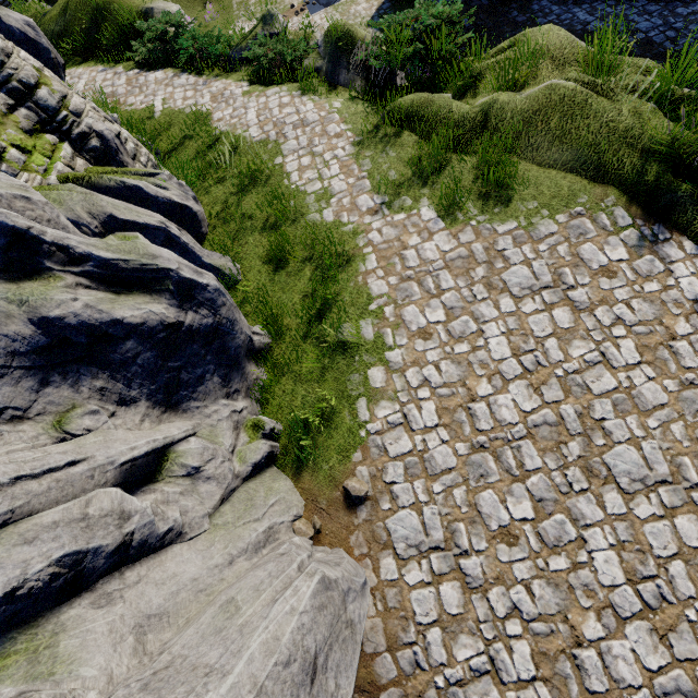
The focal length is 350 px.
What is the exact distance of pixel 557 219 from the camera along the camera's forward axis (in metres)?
5.48

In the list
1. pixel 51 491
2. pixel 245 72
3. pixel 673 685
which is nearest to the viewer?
pixel 51 491

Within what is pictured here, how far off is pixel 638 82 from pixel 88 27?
1852 cm

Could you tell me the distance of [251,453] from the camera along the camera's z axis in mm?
4352

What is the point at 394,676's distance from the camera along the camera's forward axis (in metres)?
3.95

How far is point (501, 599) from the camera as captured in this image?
4027 mm

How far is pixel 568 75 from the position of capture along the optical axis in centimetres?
610

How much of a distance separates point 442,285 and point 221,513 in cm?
436

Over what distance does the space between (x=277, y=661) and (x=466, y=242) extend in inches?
223

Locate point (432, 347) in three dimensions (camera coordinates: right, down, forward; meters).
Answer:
(1.23, -0.02, 5.16)

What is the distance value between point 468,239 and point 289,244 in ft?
10.6

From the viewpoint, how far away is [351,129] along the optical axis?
796 cm

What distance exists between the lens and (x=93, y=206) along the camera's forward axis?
16.8 ft

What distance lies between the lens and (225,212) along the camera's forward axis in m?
7.20

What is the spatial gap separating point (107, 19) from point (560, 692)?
21969mm

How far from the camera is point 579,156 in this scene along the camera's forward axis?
571 cm

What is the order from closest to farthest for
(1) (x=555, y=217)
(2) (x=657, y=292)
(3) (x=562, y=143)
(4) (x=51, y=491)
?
1. (4) (x=51, y=491)
2. (2) (x=657, y=292)
3. (1) (x=555, y=217)
4. (3) (x=562, y=143)

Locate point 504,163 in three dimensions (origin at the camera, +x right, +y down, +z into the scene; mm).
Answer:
(2611, -3124, 5863)

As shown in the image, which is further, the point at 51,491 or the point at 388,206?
the point at 388,206

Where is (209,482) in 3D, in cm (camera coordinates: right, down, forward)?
(-152, 146, 381)

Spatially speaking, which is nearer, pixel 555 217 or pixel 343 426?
pixel 343 426

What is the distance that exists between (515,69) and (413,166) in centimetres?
316
